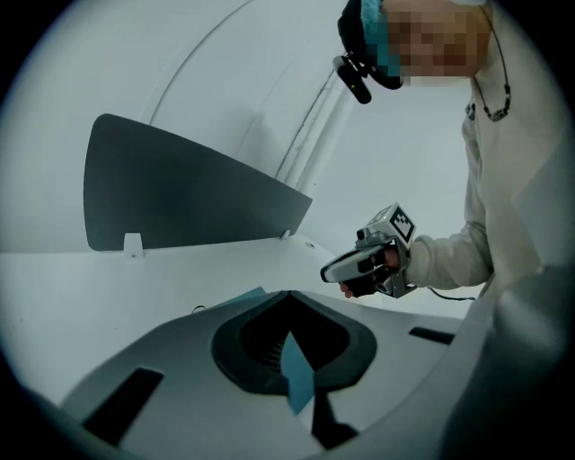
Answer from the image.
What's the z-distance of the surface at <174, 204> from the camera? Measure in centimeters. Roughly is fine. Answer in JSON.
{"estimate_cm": 23}
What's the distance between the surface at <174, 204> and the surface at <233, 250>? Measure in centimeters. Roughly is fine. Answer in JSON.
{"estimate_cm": 22}
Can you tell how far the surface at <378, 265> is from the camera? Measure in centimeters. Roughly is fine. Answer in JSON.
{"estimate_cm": 20}
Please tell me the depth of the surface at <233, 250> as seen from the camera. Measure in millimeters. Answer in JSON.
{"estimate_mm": 399}
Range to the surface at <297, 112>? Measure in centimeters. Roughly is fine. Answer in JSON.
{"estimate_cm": 49}
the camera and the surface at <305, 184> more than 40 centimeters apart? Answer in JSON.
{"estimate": true}
